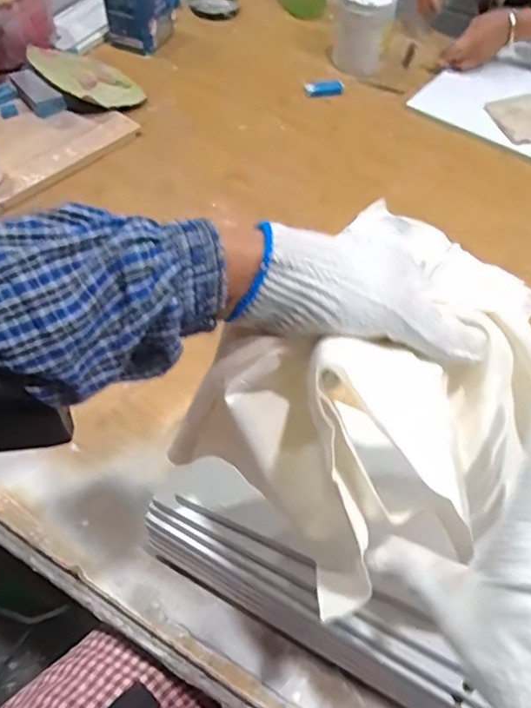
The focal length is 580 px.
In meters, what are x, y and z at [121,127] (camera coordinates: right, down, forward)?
(-0.234, -0.368, 0.971)

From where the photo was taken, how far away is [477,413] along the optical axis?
32.6cm

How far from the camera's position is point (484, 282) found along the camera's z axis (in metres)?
0.767

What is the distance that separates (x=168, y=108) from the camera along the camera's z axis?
104.0 cm

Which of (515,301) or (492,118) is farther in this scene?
(492,118)

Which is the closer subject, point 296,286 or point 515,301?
point 296,286

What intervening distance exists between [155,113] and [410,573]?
938 millimetres

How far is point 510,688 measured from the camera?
24.0 centimetres

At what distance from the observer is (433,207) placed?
35.40 inches

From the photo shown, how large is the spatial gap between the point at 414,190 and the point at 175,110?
442mm

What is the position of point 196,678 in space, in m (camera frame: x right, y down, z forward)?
(-0.059, 0.281, 0.483)

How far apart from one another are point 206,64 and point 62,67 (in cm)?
26.7

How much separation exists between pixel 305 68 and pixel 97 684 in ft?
3.486

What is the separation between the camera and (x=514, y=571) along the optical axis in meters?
0.253

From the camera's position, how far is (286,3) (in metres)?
1.240

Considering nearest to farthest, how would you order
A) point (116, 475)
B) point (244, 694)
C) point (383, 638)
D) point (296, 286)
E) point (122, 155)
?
point (296, 286), point (383, 638), point (244, 694), point (116, 475), point (122, 155)

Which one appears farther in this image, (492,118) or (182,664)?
(492,118)

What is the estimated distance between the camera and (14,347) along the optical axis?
25.3 centimetres

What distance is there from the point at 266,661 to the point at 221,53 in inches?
42.25

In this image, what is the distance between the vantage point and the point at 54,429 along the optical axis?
0.317 meters

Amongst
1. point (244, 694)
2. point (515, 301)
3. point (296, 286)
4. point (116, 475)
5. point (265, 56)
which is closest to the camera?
point (296, 286)

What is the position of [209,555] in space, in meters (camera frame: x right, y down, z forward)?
(-0.047, 0.169, 0.474)

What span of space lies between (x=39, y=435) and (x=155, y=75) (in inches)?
39.45
